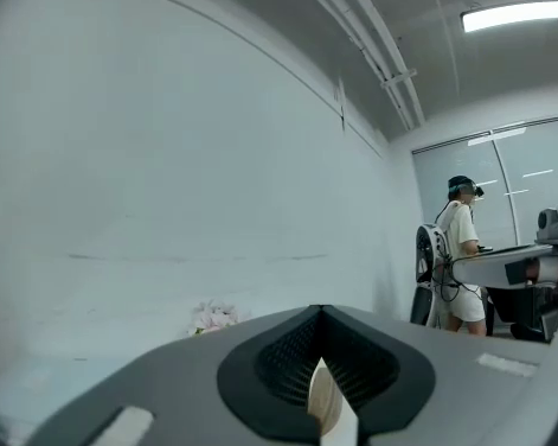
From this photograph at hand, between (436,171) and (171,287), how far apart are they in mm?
2481

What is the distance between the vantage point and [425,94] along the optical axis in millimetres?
1556

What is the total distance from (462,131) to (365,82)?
1.382 meters

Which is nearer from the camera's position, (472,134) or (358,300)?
(358,300)

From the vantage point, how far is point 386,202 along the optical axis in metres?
1.557

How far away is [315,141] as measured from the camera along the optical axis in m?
0.938

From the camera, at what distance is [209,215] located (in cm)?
55.2

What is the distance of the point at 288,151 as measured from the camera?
2.617 ft

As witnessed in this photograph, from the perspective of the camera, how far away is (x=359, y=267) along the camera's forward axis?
3.491 feet

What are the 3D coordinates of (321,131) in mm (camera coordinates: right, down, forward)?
(241, -559, 988)

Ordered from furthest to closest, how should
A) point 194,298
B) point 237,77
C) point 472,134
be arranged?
point 472,134 → point 237,77 → point 194,298

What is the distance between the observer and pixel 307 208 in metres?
0.828

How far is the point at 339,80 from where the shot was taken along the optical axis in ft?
4.206

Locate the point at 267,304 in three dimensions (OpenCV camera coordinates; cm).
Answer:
(-5.0, 29.5, 62.8)

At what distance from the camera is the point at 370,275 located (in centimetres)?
114.2

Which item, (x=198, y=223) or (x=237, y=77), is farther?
(x=237, y=77)

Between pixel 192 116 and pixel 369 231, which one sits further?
pixel 369 231

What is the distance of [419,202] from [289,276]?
189.5 centimetres

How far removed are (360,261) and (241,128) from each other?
101.8 centimetres

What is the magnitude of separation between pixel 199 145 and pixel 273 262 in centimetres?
47.9

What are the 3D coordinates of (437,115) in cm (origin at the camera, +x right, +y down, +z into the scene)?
(189.6, -137.7, 147.1)

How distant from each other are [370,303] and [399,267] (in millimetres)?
802

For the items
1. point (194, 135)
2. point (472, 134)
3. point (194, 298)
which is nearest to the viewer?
point (194, 298)
